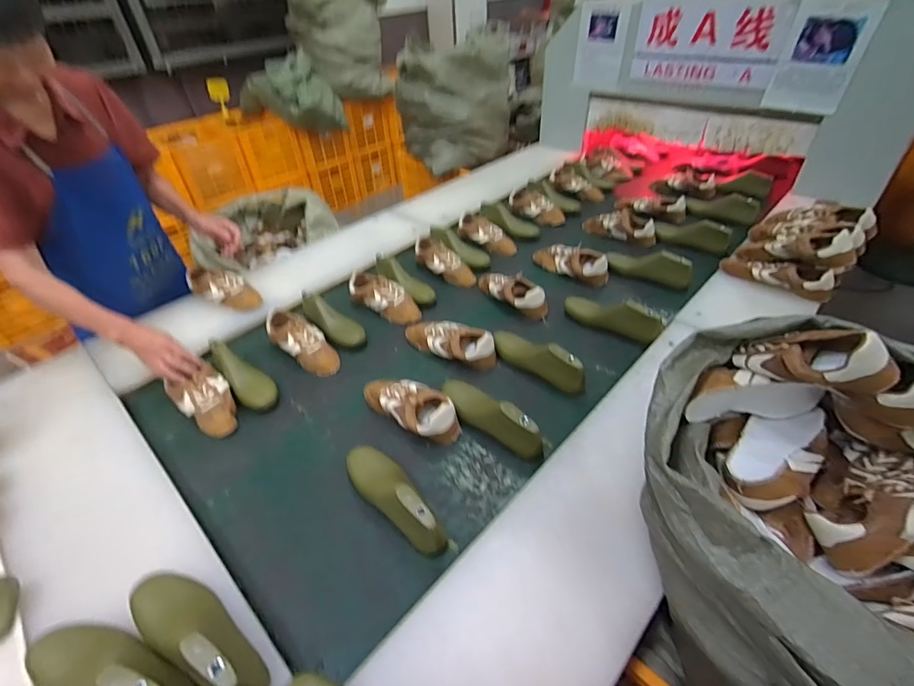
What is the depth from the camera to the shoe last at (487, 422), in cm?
86.8
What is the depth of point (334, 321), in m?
1.119
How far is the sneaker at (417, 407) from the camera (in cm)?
91.9
